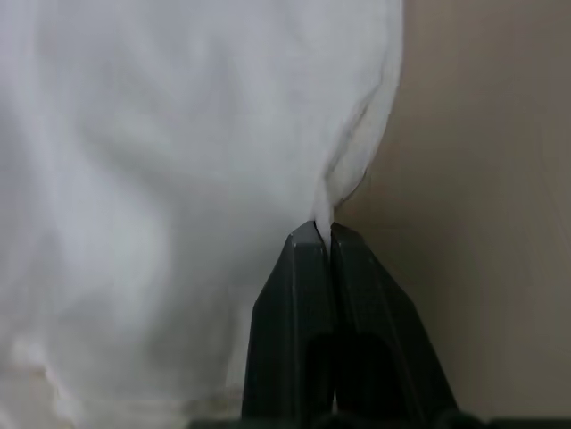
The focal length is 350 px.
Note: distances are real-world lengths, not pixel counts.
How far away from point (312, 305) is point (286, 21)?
7.3 cm

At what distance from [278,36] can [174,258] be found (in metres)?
0.065

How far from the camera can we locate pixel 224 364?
90mm

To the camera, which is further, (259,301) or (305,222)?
(305,222)

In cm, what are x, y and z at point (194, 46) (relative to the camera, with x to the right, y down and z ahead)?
(-2.5, -4.8, 9.7)

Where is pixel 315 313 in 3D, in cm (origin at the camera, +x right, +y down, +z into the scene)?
(0.6, 1.7, 6.3)

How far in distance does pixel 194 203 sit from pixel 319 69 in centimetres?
4.9

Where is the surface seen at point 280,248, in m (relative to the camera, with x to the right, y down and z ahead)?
(-0.001, 0.008, 0.096)

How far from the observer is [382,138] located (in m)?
0.091

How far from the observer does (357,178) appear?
0.093 m

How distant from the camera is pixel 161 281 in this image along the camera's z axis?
0.303 feet

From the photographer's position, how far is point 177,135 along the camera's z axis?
0.098 m

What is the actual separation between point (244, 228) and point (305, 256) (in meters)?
0.027

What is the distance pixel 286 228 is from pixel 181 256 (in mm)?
29

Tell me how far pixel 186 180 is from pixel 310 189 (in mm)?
34

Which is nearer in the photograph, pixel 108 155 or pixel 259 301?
pixel 259 301

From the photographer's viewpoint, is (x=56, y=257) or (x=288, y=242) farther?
(x=56, y=257)

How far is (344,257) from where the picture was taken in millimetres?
73

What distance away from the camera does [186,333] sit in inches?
3.55

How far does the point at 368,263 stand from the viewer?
7.2cm

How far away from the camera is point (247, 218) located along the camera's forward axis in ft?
0.315
